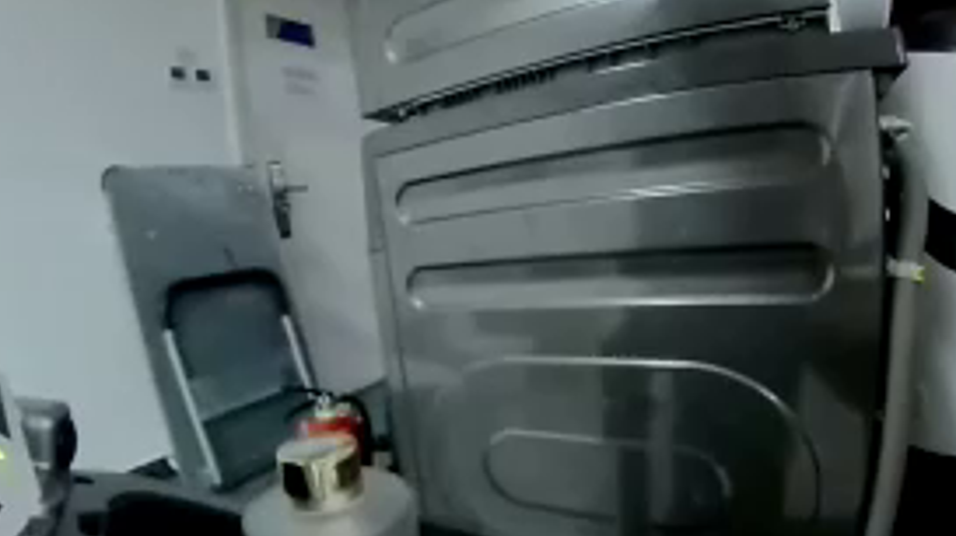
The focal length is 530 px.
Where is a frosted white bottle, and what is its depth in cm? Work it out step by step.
Location: (334, 530)
Opposite edges: (247, 532), (413, 507)
Size in pixels = √((413 - 247)² + (532 - 507)²) = 168 px
Physical size ≈ 5.8 cm
Distance from the camera = focal length · physical size / size in pixels = 530 · 5.8 / 168 = 18.3 cm
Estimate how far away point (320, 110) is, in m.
2.35
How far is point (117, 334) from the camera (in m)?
1.60
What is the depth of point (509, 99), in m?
0.46
